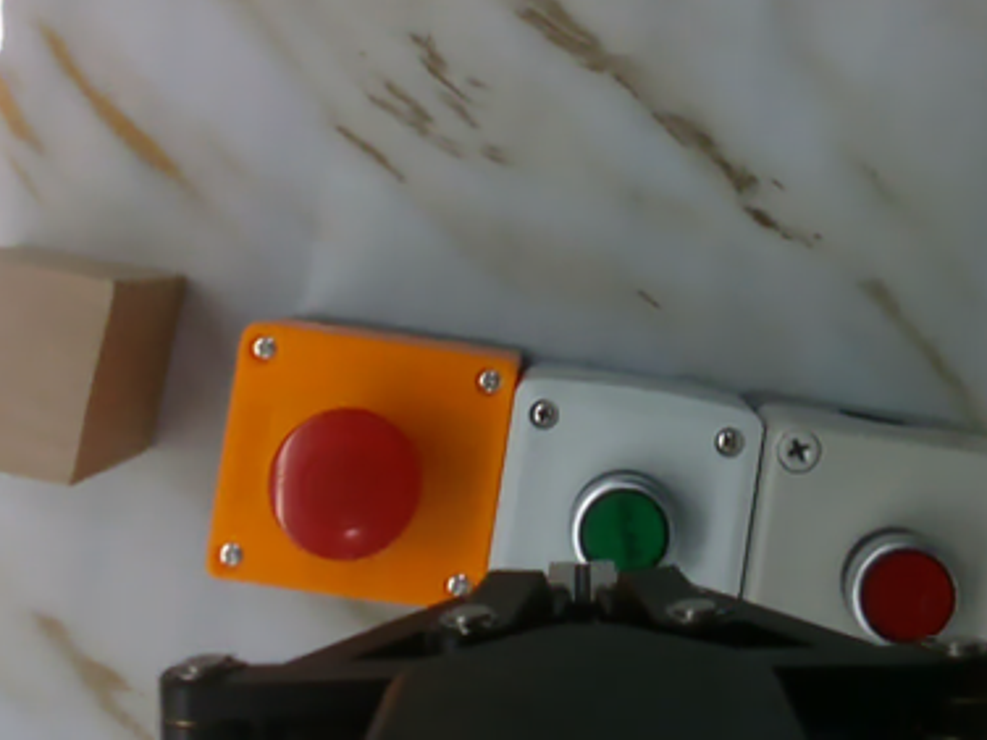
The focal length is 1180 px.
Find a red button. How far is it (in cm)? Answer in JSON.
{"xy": [347, 463], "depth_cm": 30.9}
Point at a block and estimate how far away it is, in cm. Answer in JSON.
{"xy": [38, 329], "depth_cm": 33.8}
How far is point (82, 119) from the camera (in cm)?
39.4
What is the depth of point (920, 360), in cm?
39.8
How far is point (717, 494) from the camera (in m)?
0.326
